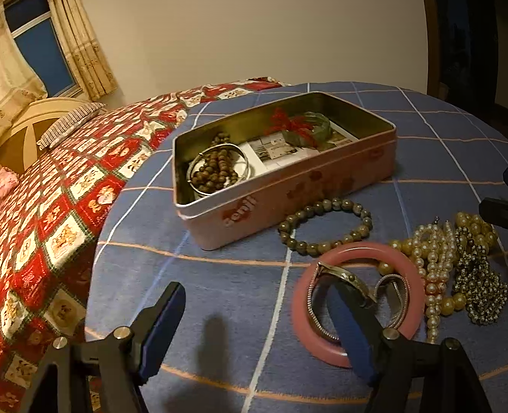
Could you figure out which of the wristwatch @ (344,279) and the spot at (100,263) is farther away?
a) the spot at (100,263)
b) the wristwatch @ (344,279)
a
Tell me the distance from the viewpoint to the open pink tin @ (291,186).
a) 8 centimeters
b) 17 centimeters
b
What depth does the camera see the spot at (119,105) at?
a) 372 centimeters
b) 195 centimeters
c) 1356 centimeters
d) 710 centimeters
b
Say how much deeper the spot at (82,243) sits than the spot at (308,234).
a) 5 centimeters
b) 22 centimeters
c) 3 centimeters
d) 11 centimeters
d
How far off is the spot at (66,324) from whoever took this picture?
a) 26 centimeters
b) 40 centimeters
a
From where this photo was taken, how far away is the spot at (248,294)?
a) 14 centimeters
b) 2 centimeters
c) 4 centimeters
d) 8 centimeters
a
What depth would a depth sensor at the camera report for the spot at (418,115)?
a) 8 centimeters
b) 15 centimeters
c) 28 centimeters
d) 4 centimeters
c
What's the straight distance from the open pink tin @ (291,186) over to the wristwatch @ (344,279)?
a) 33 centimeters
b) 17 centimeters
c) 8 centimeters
c
